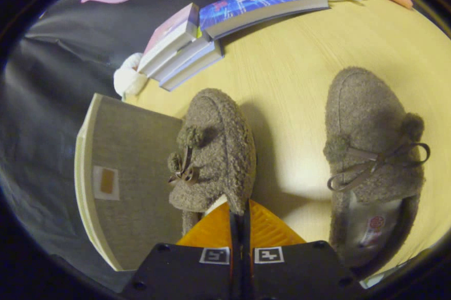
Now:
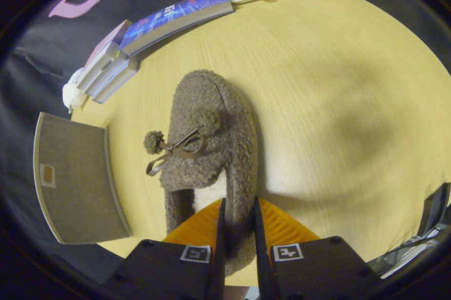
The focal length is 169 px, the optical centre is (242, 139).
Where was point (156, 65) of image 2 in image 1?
[249, 51]
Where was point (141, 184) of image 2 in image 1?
hidden
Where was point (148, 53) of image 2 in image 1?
[235, 38]
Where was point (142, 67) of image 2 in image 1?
[230, 52]
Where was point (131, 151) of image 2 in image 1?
hidden
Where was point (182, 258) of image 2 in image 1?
on the gripper
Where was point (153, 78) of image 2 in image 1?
[253, 65]
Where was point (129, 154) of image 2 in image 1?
hidden
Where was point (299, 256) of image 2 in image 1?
on the gripper
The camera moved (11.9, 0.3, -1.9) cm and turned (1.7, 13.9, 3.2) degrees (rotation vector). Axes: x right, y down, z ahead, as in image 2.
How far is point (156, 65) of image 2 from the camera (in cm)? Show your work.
Match in image 1: (249, 51)
Lens distortion: too large to triangulate
Depth ≈ 27.6 cm
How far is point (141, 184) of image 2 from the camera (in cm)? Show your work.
Match in image 1: hidden, so can't triangulate
Depth ≈ 23.2 cm
